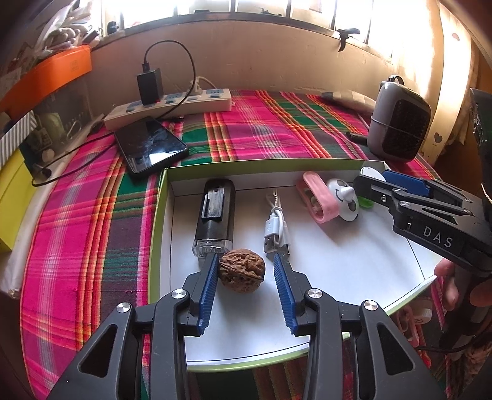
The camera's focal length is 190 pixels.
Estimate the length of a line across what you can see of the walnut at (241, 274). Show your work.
Actual span: about 2.9 cm
Edge pixels: (239, 293), (244, 248)
Span in the image = sqrt((244 - 239)^2 + (293 - 248)^2) = 45 px
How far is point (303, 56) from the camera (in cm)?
37.0
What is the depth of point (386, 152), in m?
0.24
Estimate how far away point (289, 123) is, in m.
0.29
